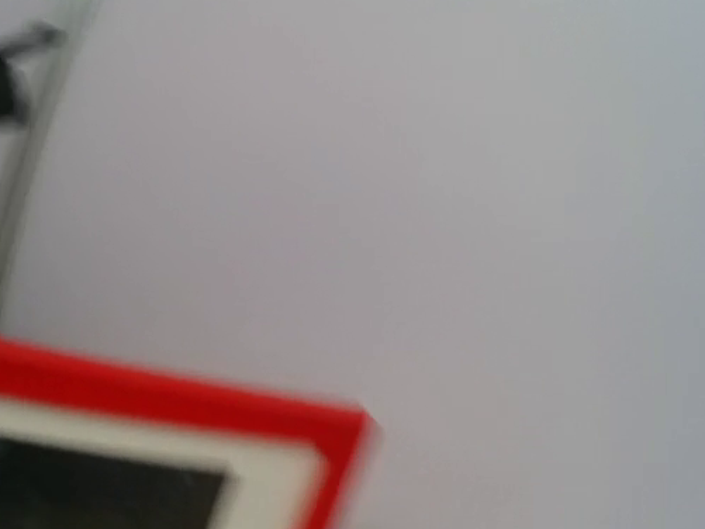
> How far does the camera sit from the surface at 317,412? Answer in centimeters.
36.6 cm.
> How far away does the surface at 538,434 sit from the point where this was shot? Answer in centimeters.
66.6 cm.
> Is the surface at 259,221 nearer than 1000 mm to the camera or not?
Yes.
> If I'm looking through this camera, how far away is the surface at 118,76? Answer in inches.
About 35.3 in.
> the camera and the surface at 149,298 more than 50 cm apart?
Yes.
